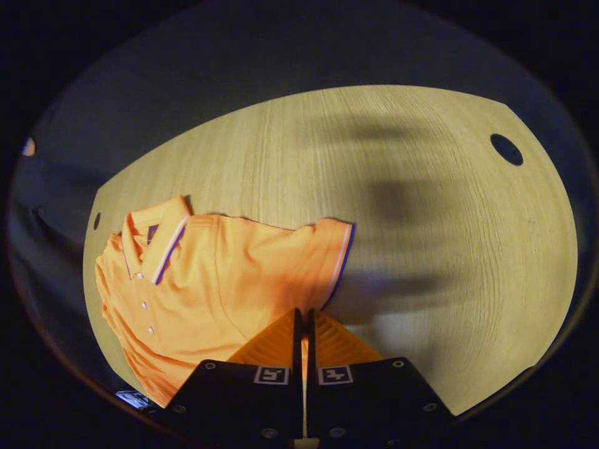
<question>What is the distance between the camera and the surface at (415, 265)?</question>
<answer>Somewhere near 0.128 m.</answer>
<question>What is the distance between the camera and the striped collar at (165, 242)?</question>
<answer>Somewhere near 0.192 m.</answer>
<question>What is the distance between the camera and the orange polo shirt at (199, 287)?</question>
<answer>Somewhere near 0.172 m.</answer>
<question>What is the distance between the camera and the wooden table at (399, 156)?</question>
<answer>Somewhere near 0.155 m.</answer>
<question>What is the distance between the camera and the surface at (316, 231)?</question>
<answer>Somewhere near 0.159 m.</answer>
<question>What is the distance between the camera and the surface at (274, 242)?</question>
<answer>Somewhere near 0.166 m.</answer>
